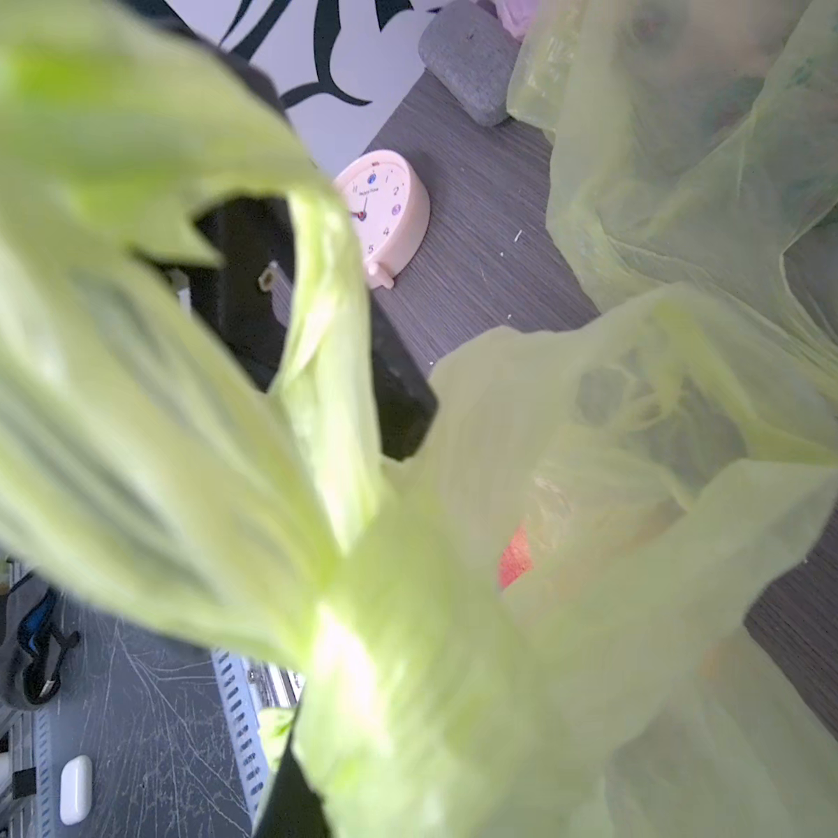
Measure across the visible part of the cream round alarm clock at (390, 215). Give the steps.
True size: about 11.9 cm
Edge pixels: (369, 152), (406, 263)
Apparent size = sqrt((406 - 369)^2 + (263 - 152)^2) = 117 px
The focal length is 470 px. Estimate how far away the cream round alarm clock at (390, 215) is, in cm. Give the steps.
Distance = focal length * true size / apparent size = 470 * 11.9 / 117 = 47.8 cm
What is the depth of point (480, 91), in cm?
40.7
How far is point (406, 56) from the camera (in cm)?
55.9
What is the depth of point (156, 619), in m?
0.070
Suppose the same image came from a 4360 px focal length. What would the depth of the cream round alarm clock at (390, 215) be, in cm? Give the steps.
Distance = focal length * true size / apparent size = 4360 * 11.9 / 117 = 443.5 cm
